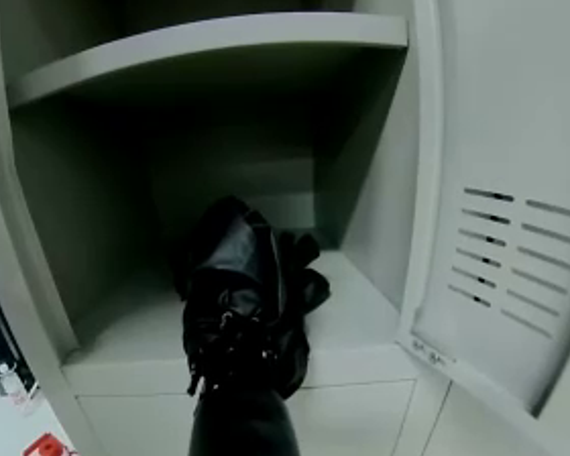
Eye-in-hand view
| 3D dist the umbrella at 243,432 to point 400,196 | 22cm |
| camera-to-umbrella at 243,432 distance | 8cm |
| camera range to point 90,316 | 24cm |
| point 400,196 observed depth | 25cm |
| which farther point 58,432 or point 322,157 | point 58,432 |
